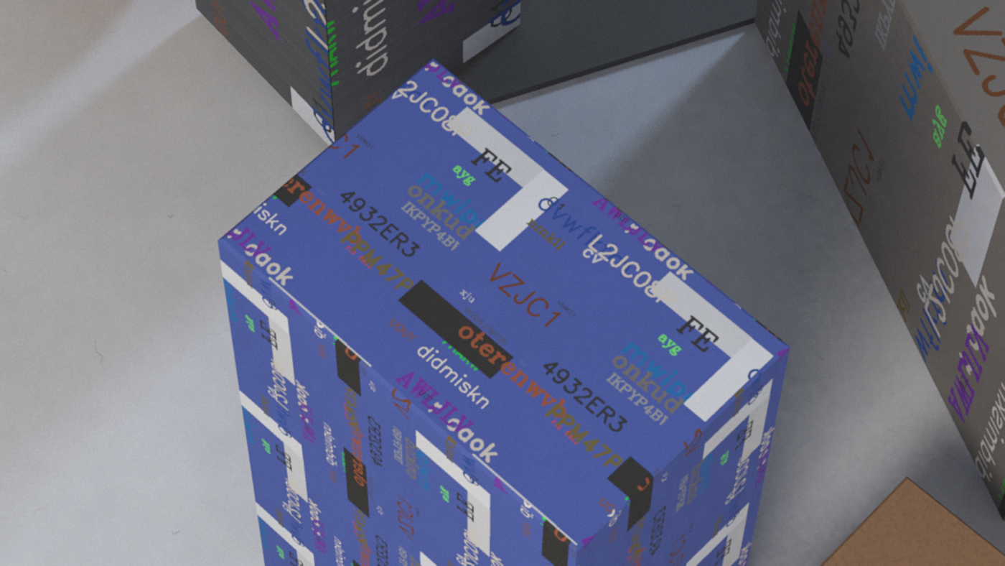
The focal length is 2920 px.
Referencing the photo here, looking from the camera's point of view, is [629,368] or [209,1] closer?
[629,368]

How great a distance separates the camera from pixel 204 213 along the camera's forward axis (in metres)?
0.823

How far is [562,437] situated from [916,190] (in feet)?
0.680

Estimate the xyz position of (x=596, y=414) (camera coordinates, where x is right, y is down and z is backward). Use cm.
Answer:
(1.9, 2.7, -59.2)

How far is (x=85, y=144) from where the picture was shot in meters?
0.835

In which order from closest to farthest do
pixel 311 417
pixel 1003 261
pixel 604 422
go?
1. pixel 604 422
2. pixel 311 417
3. pixel 1003 261

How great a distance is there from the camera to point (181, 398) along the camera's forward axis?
79.4 cm

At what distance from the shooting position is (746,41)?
2.804 feet

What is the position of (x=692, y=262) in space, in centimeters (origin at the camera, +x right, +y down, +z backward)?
(5.3, -0.6, -81.7)

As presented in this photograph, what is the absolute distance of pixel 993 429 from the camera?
0.762 metres

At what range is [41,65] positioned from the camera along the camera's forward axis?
0.848 metres

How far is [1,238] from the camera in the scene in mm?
819

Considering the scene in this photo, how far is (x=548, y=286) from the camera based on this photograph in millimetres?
607

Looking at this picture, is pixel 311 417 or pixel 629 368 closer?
pixel 629 368

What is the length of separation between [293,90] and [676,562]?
9.41 inches

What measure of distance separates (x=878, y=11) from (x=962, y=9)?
0.087 ft

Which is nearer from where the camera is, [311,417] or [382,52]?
[311,417]

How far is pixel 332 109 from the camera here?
2.660 ft

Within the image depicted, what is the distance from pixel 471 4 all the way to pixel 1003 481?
0.655 feet

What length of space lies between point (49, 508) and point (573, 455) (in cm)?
23.4

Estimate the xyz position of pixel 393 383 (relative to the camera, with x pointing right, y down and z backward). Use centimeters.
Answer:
(-2.2, 2.0, -59.5)

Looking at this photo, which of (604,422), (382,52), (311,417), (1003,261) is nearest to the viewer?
(604,422)

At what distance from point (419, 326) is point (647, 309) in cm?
4.7
